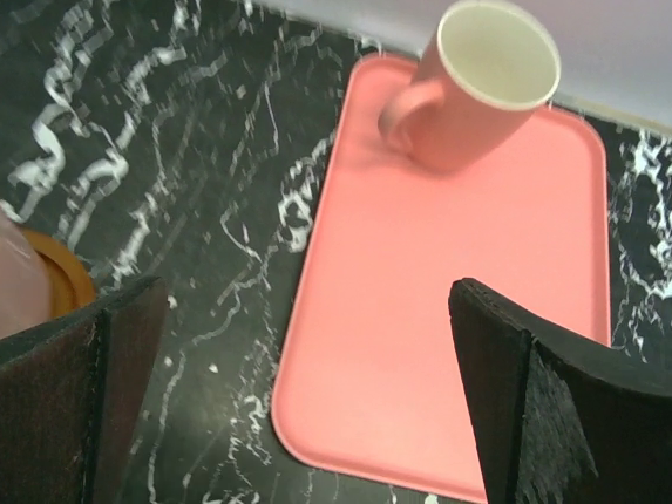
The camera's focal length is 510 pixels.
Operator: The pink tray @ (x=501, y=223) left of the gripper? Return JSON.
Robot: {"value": false}
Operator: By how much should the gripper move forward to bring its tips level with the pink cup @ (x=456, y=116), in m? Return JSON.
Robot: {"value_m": 0.168}
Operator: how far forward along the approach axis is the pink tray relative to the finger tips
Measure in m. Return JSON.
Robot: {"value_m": 0.164}
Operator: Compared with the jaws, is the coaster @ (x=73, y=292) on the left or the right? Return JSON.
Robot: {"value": "left"}
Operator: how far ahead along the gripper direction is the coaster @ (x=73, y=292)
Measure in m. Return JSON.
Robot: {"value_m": 0.078}
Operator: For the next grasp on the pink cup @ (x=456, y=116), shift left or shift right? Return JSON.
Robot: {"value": "right"}
